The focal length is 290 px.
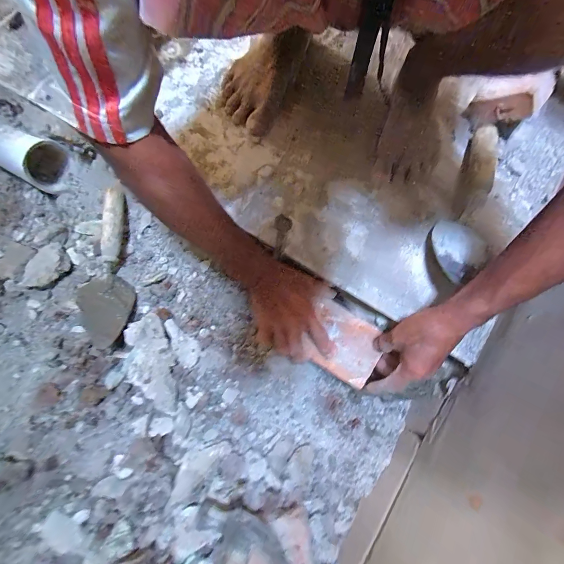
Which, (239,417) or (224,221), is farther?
(239,417)

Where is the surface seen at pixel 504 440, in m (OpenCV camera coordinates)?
(0.216, 0.154, 0.285)

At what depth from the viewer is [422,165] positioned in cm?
46.3

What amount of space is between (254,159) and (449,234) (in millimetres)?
311

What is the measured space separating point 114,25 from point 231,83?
0.323m

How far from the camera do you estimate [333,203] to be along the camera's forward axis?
450 millimetres

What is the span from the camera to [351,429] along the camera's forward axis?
458mm

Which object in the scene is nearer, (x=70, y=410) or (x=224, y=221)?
(x=224, y=221)

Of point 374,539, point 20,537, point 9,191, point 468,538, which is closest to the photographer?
point 468,538

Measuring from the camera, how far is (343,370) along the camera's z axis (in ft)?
1.392

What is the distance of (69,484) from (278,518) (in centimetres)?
31.2

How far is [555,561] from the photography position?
0.659 ft

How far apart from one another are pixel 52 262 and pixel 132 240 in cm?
12.6

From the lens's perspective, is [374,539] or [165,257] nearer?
[374,539]

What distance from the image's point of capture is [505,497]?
25.3 centimetres

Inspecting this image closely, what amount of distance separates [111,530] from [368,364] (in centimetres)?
43.1

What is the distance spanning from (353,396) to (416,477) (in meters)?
0.145

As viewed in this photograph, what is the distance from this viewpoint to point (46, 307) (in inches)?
18.66

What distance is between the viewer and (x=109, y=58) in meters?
0.208

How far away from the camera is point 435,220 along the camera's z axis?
44.8 cm

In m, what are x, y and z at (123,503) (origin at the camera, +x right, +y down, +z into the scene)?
(-0.227, 0.319, 0.422)

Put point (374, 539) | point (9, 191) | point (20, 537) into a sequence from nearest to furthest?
point (374, 539)
point (20, 537)
point (9, 191)

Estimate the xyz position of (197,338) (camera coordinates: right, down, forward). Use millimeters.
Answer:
(-137, 93, 478)
